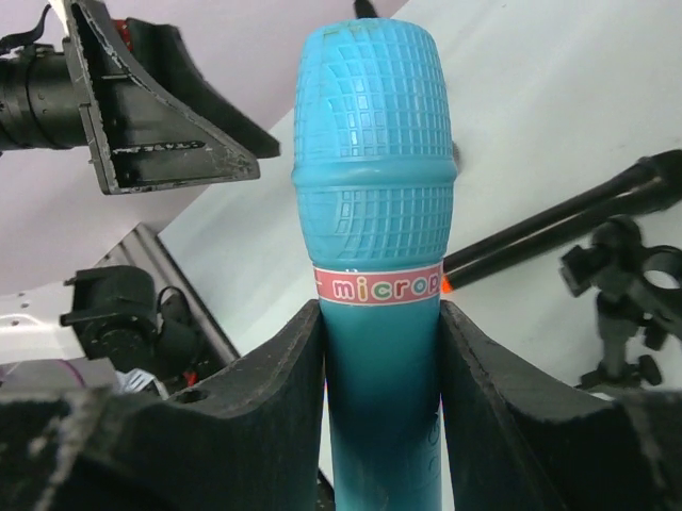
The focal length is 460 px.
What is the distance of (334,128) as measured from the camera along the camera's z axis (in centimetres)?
11.0

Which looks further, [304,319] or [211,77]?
[211,77]

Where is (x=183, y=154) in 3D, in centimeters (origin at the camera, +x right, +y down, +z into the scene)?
(-9.1, -5.9, 27.7)

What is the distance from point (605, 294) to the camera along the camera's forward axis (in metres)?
0.209

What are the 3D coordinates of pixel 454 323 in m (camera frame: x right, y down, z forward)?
(0.030, 0.018, 0.117)

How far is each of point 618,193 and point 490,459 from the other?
1.247 ft

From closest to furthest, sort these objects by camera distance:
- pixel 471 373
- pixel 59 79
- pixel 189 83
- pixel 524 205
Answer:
pixel 471 373 < pixel 59 79 < pixel 189 83 < pixel 524 205

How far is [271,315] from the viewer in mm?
537

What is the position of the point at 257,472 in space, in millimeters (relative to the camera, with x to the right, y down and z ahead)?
(-11, 29, 63)

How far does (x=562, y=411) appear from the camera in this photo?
0.062 metres

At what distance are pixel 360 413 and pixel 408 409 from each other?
0.52 inches

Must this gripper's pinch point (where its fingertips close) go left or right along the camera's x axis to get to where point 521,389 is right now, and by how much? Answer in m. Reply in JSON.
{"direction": "right", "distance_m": 0.017}

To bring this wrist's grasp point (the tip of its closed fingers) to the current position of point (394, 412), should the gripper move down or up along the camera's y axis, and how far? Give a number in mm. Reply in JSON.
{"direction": "down", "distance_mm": 25}

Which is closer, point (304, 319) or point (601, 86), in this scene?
point (304, 319)

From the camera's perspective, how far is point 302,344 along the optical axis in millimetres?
105

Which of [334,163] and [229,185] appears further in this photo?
[229,185]

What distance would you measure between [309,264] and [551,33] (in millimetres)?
433

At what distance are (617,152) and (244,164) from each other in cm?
37.2

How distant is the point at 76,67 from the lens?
0.250m

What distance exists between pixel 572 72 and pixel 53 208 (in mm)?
723

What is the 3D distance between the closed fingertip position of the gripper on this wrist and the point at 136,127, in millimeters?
198

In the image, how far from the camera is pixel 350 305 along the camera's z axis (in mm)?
119

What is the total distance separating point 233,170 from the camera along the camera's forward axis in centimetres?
28.2

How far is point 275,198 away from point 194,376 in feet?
0.844

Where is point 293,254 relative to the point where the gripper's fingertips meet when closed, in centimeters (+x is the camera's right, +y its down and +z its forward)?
(-7.1, -1.8, 42.4)

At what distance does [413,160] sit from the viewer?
10.9 cm

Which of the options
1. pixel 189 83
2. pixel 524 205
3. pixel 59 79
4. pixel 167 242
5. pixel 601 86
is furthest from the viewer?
pixel 167 242
